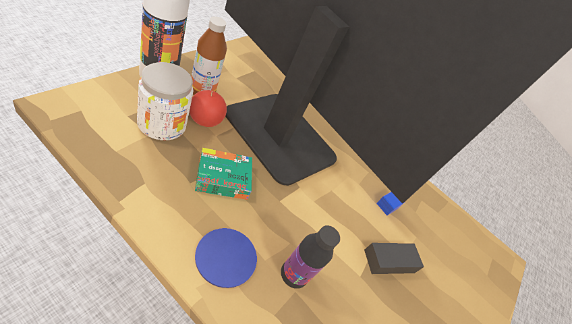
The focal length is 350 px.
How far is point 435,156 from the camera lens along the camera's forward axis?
1.623ft

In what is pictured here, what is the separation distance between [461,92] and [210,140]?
43.2 centimetres

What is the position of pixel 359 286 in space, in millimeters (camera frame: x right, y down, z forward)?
(122, 206, 582)

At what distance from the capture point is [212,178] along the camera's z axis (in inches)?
22.86

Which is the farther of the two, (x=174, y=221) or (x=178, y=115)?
(x=178, y=115)

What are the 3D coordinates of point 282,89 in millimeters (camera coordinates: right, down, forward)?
(-7, -134, 649)

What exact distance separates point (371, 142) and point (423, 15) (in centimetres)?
20.0

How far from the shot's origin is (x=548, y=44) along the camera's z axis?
36.4 centimetres

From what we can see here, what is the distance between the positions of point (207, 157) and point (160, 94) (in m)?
0.13

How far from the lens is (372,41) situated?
51.2cm

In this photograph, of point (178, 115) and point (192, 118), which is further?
point (192, 118)

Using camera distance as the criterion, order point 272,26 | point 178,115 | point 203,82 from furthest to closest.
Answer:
point 203,82 > point 272,26 > point 178,115

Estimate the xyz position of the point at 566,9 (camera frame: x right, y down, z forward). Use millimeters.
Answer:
(276, -150, 345)

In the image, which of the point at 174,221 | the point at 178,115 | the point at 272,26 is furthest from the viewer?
the point at 272,26

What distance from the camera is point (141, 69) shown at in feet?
2.27

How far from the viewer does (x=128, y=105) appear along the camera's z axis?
0.65m

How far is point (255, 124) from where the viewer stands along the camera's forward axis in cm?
72.5

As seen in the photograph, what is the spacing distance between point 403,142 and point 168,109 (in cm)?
37.3

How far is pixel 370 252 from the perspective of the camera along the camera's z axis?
2.014ft

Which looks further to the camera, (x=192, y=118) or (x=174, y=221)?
(x=192, y=118)

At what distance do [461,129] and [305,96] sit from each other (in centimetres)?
26.1

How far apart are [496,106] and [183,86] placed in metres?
0.45

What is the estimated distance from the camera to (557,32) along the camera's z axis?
1.168ft
